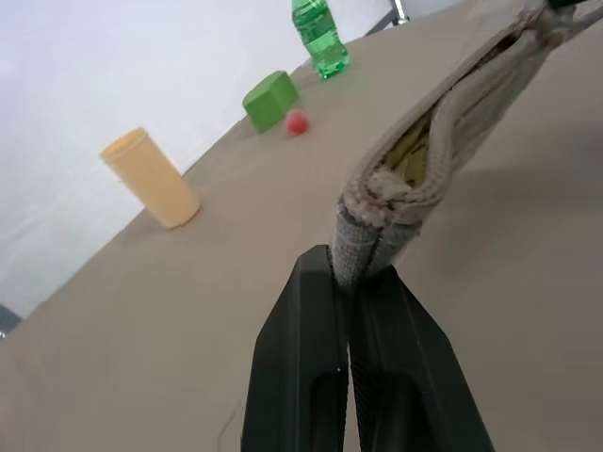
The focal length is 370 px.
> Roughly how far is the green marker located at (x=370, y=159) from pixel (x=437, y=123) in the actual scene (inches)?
not found
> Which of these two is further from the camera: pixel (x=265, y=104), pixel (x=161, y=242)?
pixel (x=265, y=104)
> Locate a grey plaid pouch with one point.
(x=444, y=142)
